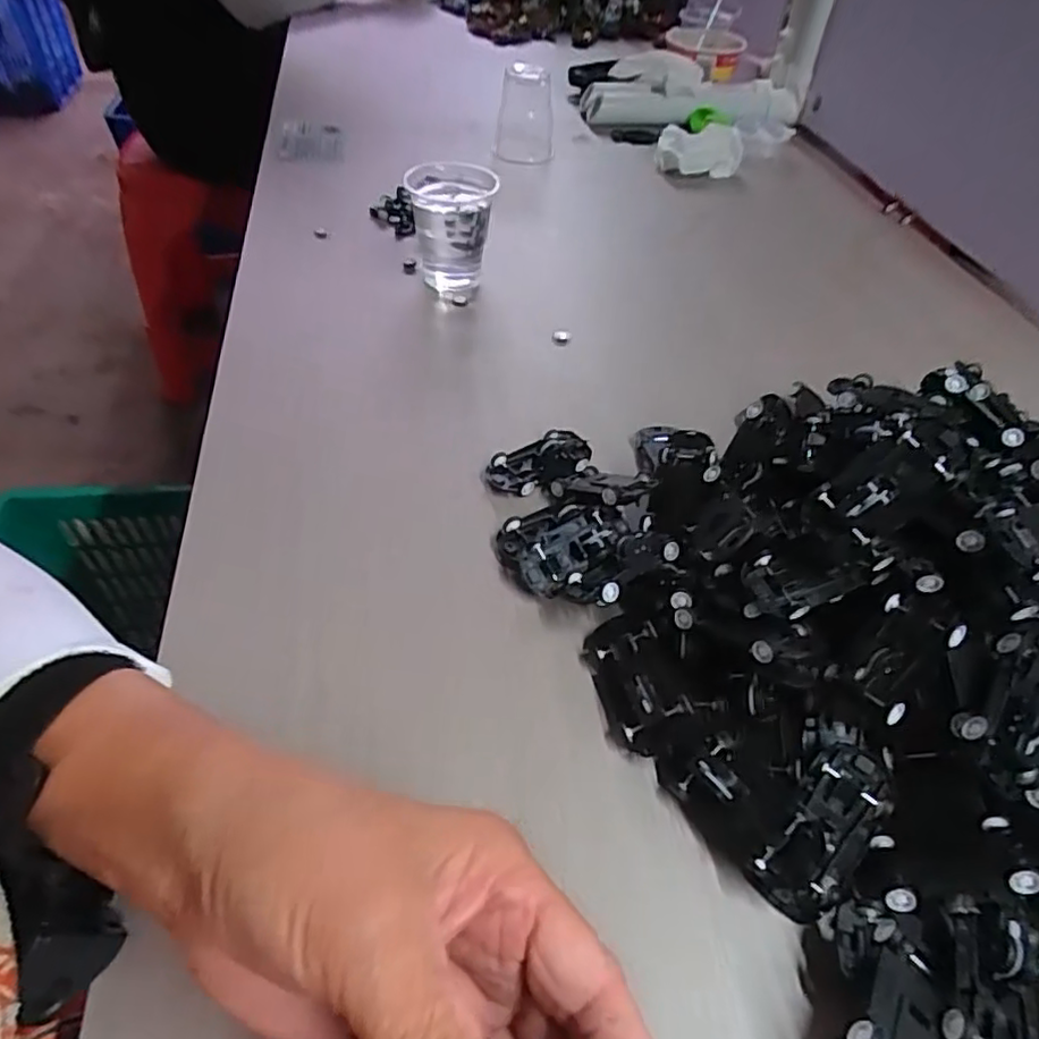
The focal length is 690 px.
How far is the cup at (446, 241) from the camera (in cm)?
51.5
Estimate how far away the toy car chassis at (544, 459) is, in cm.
39.7
